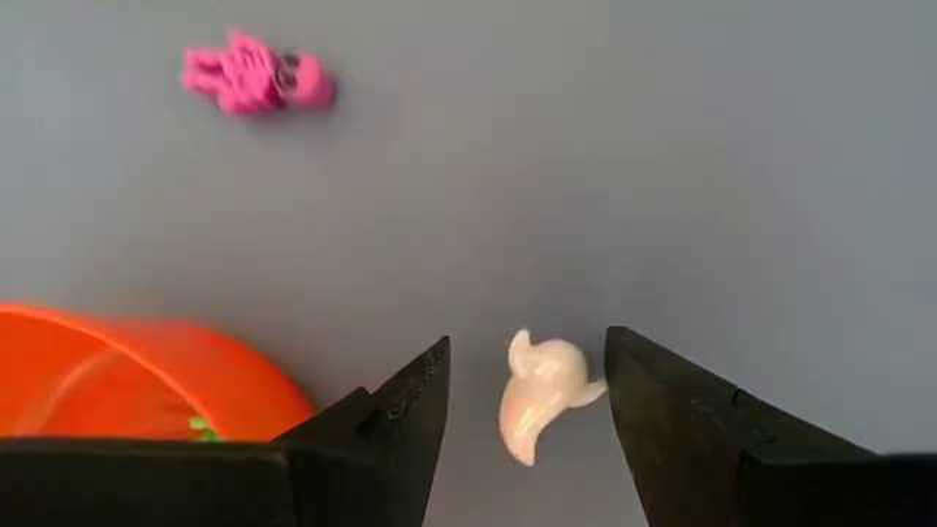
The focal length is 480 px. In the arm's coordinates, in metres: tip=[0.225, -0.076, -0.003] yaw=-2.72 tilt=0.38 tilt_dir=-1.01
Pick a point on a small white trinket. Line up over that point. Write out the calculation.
Small white trinket: pixel (536, 395)
Spot straight below the gripper: (516, 351)
Error right in the image ~ 0.004 m
Error up in the image ~ -0.010 m
Image right, in the arm's axes = (cos(yaw), sin(yaw)) = (cos(-2.72), sin(-2.72)) = (-0.912, -0.409)
Image up, in the arm's axes = (-sin(yaw), cos(yaw)) = (0.409, -0.912)
Move = error right * image right + error up * image up = 0.004 * (-0.912, -0.409) + (-0.010) * (0.409, -0.912) = (-0.008, 0.007) m
New position = tip + move = (0.225, -0.076) + (-0.008, 0.007) = (0.217, -0.069) m
Distance to move = sqrt((-0.008)**2 + 0.007**2) = 0.011 m
Lined up before the move (within 0.02 m)? 0.011 < 0.02, so yes
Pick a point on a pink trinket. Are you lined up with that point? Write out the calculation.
Pink trinket: pixel (258, 78)
Spot straight below the gripper: (516, 351)
Error right in the image ~ -0.060 m
Error up in the image ~ 0.064 m
Image right, in the arm's axes = (cos(yaw), sin(yaw)) = (cos(-2.72), sin(-2.72)) = (-0.912, -0.409)
Image up, in the arm's axes = (-sin(yaw), cos(yaw)) = (0.409, -0.912)
Move = error right * image right + error up * image up = -0.060 * (-0.912, -0.409) + 0.064 * (0.409, -0.912) = (0.081, -0.034) m
New position = tip + move = (0.225, -0.076) + (0.081, -0.034) = (0.306, -0.110) m
Distance to move = sqrt(0.081**2 + (-0.034)**2) = 0.088 m
Lined up (within 0.02 m)? 0.088 >= 0.02, so no
